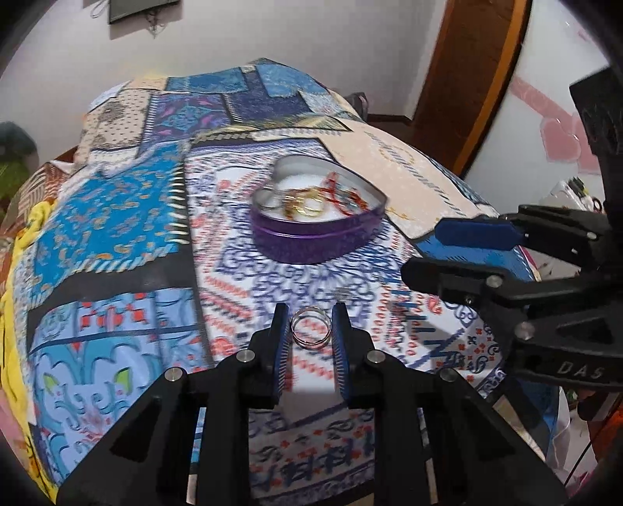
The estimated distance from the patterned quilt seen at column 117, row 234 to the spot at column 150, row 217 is 1.5 inches.
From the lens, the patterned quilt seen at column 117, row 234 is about 6.4 inches away.
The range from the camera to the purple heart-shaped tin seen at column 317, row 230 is 5.7 inches.
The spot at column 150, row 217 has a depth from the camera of 7.1 inches.
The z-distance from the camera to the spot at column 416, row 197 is 9.8 inches.
